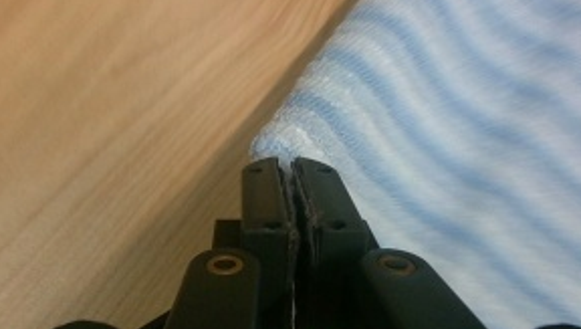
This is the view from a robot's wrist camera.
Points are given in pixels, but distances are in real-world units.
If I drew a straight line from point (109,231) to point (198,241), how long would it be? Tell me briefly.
roughly 2.7 cm
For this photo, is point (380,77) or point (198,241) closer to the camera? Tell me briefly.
I'd say point (198,241).
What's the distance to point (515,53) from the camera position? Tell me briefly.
It's about 17.3 cm away.
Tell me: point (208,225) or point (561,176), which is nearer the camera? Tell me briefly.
It looks like point (208,225) is nearer.
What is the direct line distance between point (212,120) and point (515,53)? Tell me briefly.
Estimated: 11.5 cm.
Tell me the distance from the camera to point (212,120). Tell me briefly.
Around 14.5 cm.
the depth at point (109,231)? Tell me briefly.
Looks like 12.9 cm.
